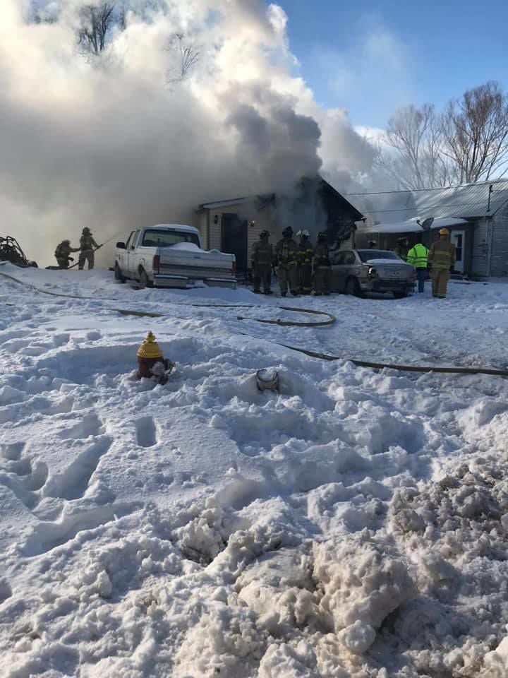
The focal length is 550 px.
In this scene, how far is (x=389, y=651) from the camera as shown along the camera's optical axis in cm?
215

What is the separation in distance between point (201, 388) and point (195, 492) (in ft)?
4.47

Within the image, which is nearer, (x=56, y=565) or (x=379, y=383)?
(x=56, y=565)

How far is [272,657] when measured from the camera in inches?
80.3

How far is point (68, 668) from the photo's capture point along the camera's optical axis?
208 centimetres

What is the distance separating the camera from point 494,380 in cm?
524

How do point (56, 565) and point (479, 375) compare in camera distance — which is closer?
point (56, 565)

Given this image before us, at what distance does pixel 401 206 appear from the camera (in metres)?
30.2

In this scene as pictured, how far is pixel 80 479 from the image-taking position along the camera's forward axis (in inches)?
131

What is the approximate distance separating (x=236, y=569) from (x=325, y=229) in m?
17.8

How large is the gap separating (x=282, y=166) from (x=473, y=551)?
17.6m

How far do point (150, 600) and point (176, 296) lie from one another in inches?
341

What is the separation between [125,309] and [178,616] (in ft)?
20.6

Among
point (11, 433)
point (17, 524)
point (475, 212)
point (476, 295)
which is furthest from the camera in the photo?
point (475, 212)

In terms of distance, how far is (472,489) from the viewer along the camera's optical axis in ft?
10.5

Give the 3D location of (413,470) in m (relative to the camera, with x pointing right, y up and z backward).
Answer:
(1.05, -0.86, -3.61)

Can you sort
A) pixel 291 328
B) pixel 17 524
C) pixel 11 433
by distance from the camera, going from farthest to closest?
pixel 291 328 > pixel 11 433 > pixel 17 524

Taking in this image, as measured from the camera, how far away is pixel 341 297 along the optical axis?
1298cm

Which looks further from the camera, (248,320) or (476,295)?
(476,295)

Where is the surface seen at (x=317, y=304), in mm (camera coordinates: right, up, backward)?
(1271, 689, -11078)

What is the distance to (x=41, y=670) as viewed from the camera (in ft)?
6.74

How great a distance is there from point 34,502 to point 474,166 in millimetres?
41755

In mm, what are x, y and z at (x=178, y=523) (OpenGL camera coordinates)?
(-408, -993, -2963)
